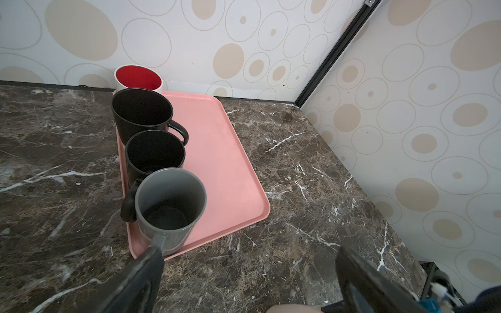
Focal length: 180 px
1. Moving left or right — which one takes the gripper away from the grey mug at (171, 194)?
a) right b) left
a
2. Is the grey mug at (171, 194) at a larger or smaller distance from the camera than the pink tray at (216, 160)? Pick farther or closer.
a) closer b) farther
a
3. Do the jaws appear to the right of the pink tray at (216, 160)?
a) Yes b) No
a
